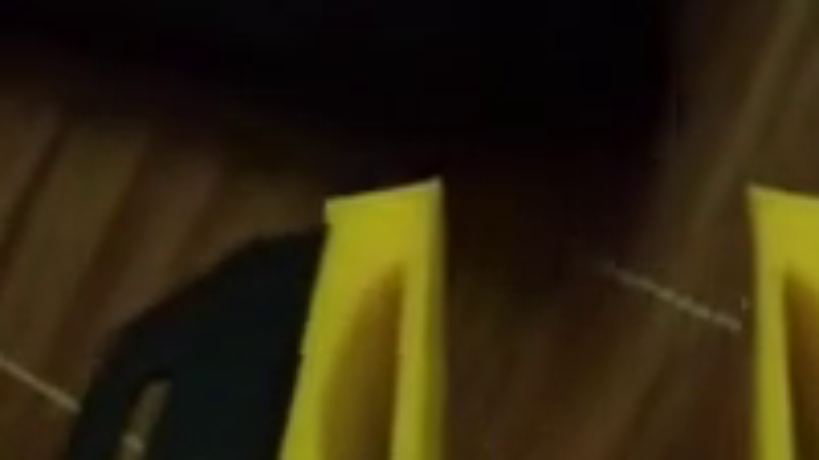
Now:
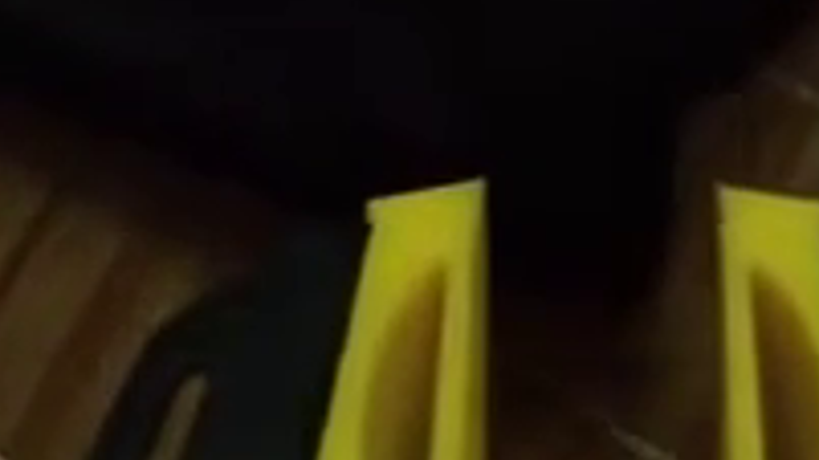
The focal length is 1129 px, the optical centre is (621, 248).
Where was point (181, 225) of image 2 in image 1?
[195, 131]
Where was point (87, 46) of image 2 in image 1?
out of view
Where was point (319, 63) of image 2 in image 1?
out of view
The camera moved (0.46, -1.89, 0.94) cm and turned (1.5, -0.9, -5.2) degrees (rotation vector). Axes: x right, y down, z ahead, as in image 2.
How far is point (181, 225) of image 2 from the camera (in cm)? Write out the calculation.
Same point in image 1: (195, 131)
Lens distortion: too large to triangulate
Depth by eye: about 20.1 cm
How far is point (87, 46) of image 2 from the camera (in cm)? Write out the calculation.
Same point in image 1: out of view, so can't triangulate
Depth by eye: about 20.6 cm
